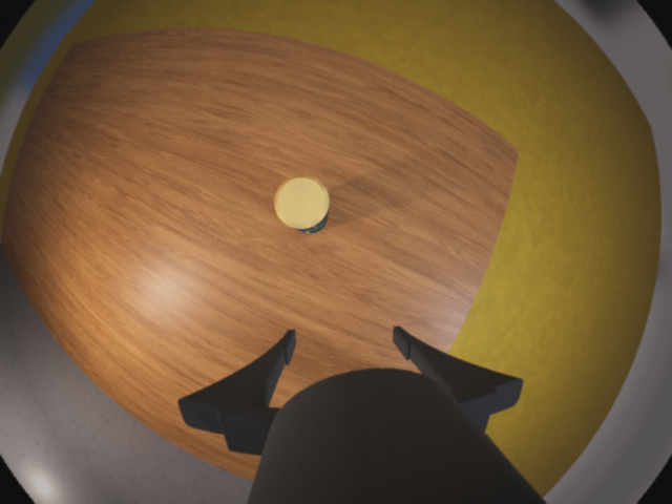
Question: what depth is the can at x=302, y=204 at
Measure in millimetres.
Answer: 224 mm

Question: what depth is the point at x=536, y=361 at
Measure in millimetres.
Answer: 1069 mm

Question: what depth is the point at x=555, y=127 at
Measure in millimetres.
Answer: 1022 mm

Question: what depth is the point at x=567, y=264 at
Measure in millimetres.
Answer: 1055 mm

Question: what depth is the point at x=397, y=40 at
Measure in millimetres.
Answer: 960 mm

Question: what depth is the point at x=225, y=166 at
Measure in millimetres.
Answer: 349 mm

